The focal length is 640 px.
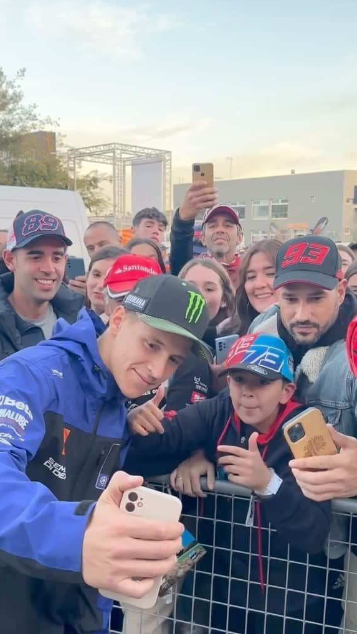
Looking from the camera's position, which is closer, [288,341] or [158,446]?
[158,446]

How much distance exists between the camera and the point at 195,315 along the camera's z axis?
76.5 inches

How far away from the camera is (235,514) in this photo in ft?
8.04

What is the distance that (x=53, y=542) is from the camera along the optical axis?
116cm

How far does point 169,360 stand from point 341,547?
3.23 ft

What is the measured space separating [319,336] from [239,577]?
1036mm

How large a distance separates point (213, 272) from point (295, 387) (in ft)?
5.04

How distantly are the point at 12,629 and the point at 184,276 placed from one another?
8.44 ft

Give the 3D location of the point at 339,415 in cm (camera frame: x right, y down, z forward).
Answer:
(63, 39, 250)

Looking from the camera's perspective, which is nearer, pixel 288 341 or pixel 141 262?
pixel 288 341

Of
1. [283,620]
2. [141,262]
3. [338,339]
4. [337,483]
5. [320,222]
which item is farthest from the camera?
[320,222]

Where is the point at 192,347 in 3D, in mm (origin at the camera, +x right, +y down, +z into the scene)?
(45, 97, 2005)

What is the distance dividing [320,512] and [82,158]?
43.3 metres

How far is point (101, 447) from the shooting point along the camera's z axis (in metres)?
2.01

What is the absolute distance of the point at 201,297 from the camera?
2.01 m

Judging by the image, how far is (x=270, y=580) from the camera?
7.67ft

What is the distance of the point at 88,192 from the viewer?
34714 mm

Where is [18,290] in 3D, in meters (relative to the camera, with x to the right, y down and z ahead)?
(-0.87, -0.15, 3.45)

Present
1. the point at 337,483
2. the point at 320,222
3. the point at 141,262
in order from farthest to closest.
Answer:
the point at 320,222
the point at 141,262
the point at 337,483

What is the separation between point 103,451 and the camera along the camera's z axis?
2.01 m

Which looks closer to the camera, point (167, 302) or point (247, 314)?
point (167, 302)

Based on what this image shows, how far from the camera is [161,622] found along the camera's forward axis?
250 cm

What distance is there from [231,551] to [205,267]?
205 centimetres
